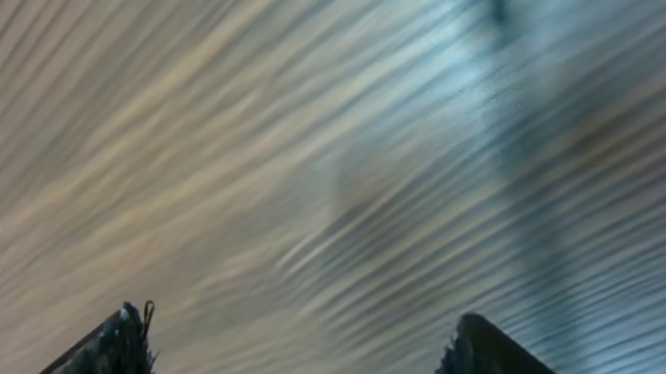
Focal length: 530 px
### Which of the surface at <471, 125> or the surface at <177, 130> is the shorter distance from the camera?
the surface at <471, 125>

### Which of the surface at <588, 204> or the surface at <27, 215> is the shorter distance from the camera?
the surface at <588, 204>

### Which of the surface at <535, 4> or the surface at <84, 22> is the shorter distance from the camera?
the surface at <535, 4>

